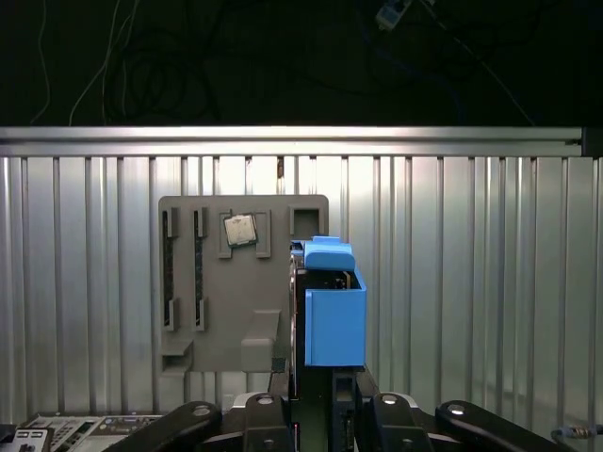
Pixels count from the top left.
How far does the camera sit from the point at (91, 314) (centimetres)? Close to 46.3 cm.
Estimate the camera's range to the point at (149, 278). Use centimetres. Estimated at 46.3 cm.
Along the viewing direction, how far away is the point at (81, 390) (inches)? About 18.4 in.
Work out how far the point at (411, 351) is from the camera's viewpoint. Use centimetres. The point at (411, 351) sits about 46.9 cm away.
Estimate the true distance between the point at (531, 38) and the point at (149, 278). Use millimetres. It comes to 1449 mm.
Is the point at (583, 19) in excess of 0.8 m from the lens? yes
